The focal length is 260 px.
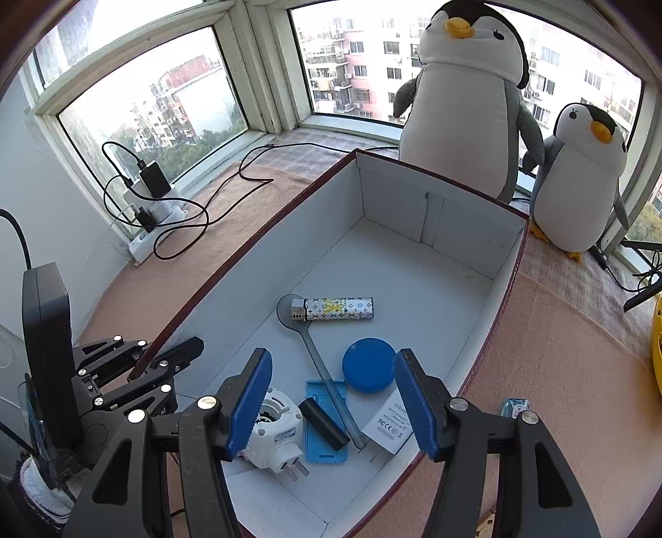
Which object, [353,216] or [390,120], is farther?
[390,120]

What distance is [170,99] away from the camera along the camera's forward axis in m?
0.329

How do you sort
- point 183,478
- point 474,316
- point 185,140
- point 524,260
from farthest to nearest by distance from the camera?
point 185,140
point 524,260
point 474,316
point 183,478

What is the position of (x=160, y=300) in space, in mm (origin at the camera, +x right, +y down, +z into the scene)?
(-250, 19, 311)

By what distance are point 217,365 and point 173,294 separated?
15.0 cm

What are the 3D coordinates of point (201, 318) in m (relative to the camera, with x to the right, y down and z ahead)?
(-0.107, 0.025, 0.188)

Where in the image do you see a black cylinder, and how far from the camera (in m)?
(324,422), 0.192 m

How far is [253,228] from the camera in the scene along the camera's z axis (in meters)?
0.349

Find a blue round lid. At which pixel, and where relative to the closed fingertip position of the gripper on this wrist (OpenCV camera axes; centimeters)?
(369,370), offset (3.1, 3.5, 8.0)

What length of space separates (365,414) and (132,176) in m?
0.538

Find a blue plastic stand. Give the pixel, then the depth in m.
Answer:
[324,449], 0.187 m

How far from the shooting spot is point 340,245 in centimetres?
30.6

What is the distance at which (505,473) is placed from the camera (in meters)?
0.049

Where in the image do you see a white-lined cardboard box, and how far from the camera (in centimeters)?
(397, 194), 25.6 centimeters

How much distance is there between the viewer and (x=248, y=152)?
488 millimetres

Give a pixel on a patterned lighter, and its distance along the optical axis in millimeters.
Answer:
(332, 308), 249 millimeters

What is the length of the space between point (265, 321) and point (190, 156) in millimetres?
434

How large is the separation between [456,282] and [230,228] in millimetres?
320

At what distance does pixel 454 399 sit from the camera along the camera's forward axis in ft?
0.244

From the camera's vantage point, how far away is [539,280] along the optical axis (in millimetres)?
241

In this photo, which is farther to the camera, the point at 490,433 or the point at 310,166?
the point at 310,166

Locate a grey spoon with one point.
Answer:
(324, 373)

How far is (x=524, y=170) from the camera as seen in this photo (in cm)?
24.0
